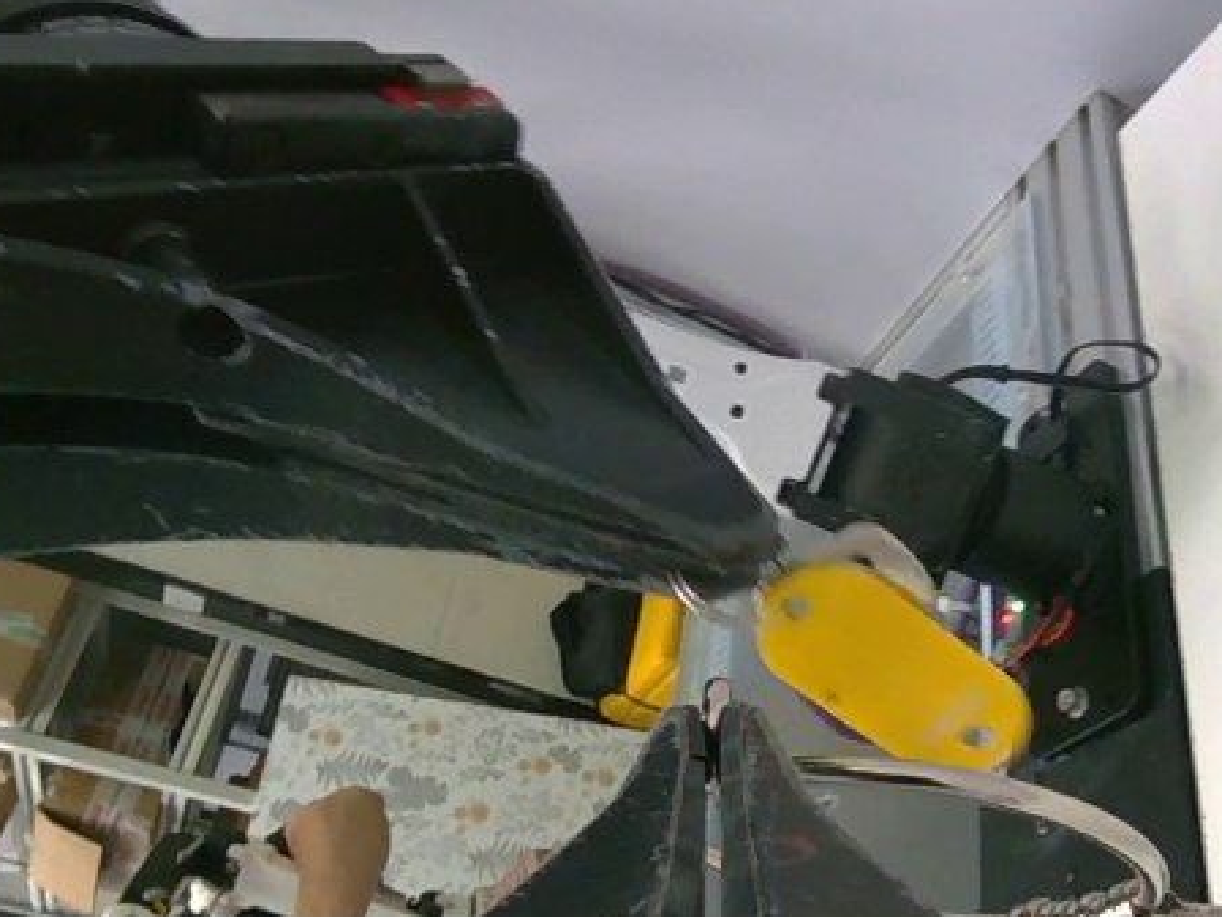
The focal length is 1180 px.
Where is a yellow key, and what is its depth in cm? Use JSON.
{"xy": [858, 646], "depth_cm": 17.5}
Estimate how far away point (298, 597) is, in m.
2.798
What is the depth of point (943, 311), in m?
0.800
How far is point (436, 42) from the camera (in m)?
0.718
